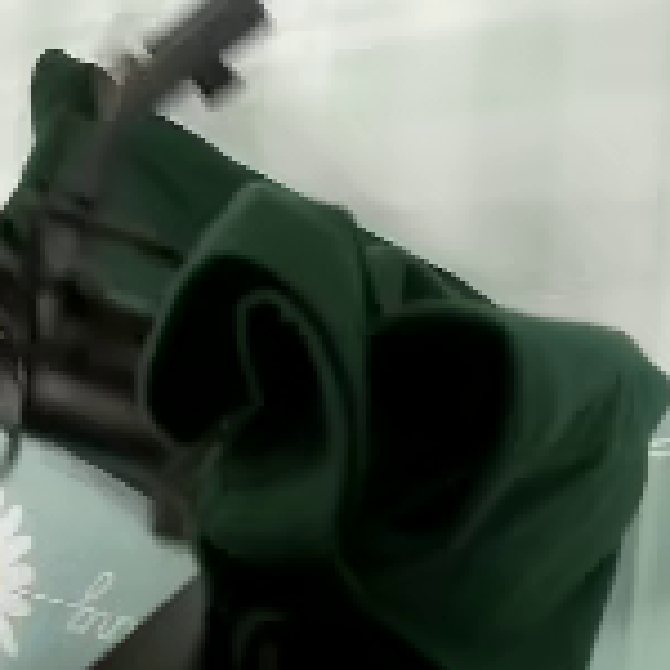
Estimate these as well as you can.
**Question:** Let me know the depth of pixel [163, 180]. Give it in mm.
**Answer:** 499 millimeters

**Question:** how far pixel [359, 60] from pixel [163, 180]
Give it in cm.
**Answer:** 11.0 centimeters

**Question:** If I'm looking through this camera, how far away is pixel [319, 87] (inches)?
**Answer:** 20.0 inches

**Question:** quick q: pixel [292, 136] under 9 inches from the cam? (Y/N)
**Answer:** N

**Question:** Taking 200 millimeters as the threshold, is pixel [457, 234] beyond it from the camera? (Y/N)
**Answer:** Y

